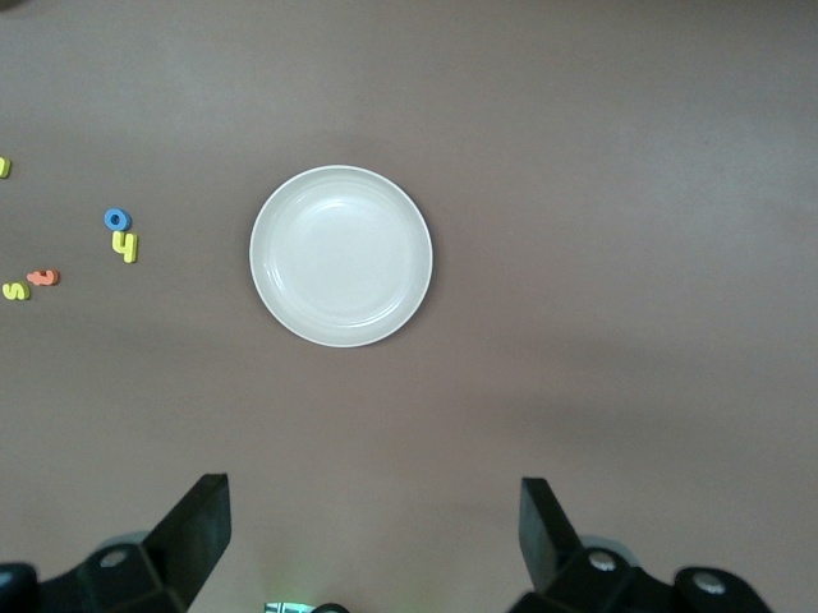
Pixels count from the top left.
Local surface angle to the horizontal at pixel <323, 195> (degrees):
15
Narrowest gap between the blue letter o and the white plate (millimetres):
142
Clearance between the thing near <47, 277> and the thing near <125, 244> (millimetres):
76
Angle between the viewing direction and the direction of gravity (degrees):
13
